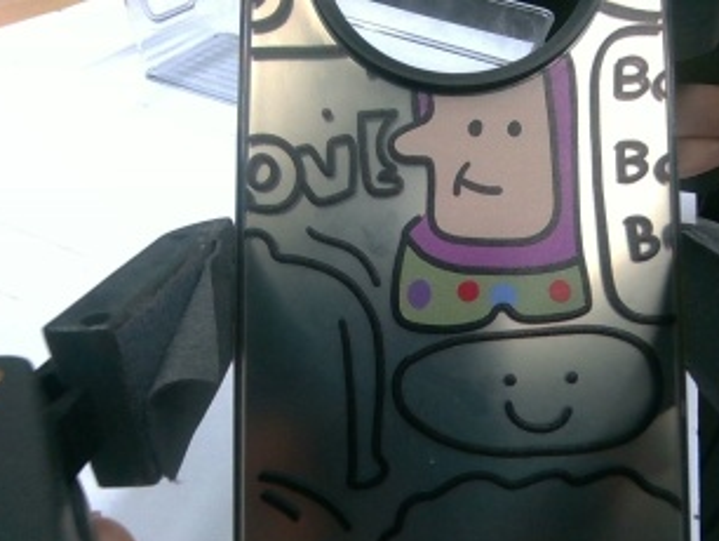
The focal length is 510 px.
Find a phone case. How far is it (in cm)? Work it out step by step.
Pixel: (459, 377)
Opposite edges: (240, 282), (673, 282)
Size in the image = 673 - 240 = 433 px
Real size ~ 7.6 cm
Depth = focal length * real size / size in the image = 510 * 7.6 / 433 = 9.0 cm
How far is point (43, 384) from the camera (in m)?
0.066
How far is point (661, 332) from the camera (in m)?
0.089
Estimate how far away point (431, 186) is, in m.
0.090
